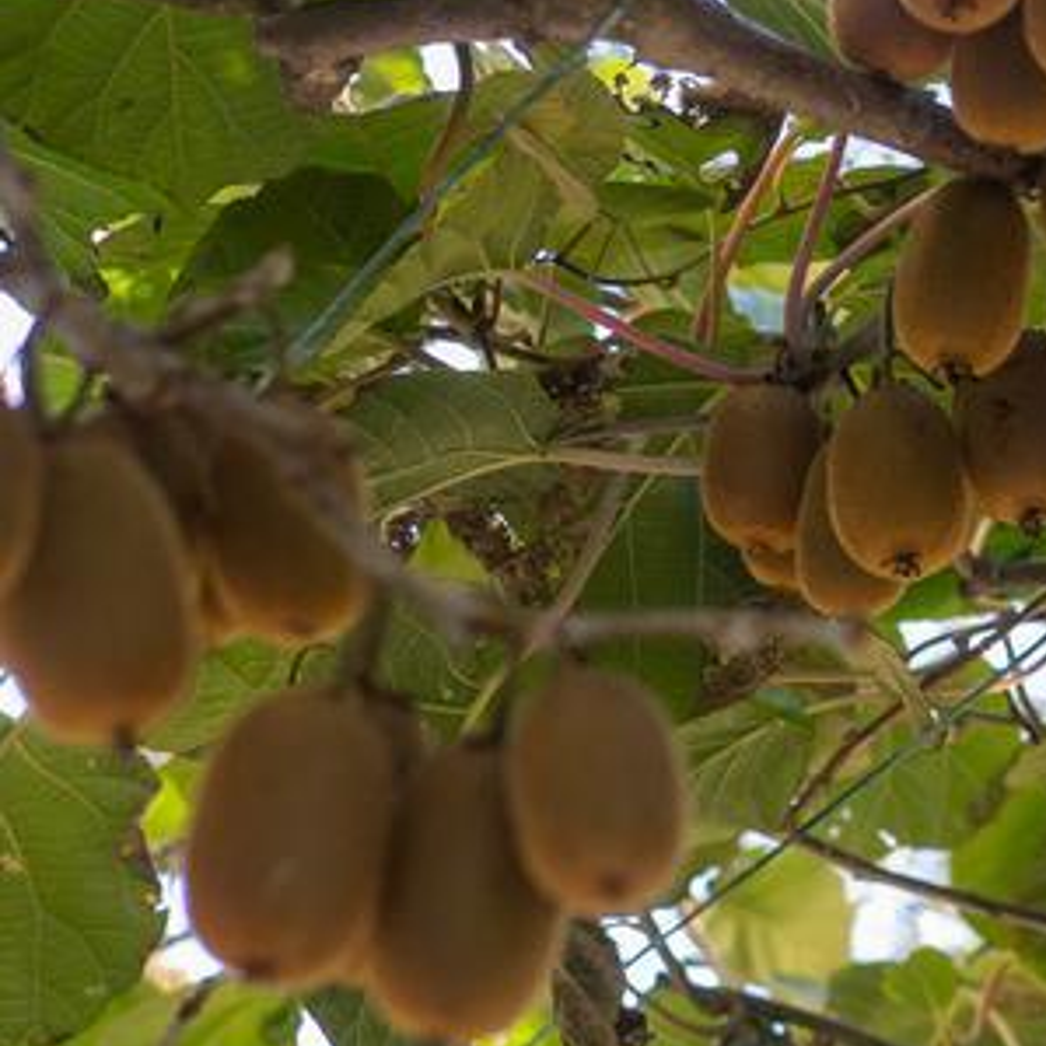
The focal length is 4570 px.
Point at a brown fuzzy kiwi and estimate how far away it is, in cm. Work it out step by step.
Location: (292, 837)
Endpoints: (267, 984), (316, 690)
Size in the image = √((316 − 267)² + (984 − 690)²) = 298 px
Real size ≈ 6.0 cm
Depth = focal length × real size ÷ size in the image = 4570 × 6.0 ÷ 298 = 92.0 cm
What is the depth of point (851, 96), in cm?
127.6
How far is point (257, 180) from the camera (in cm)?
146.7
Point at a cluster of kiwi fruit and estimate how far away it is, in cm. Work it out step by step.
Location: (432, 844)
Endpoints: (187, 883), (683, 802)
Size in the image = √((683 − 187)² + (883 − 802)²) = 503 px
Real size ≈ 10.2 cm
Depth = focal length × real size ÷ size in the image = 4570 × 10.2 ÷ 503 = 92.7 cm
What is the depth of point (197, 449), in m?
0.958
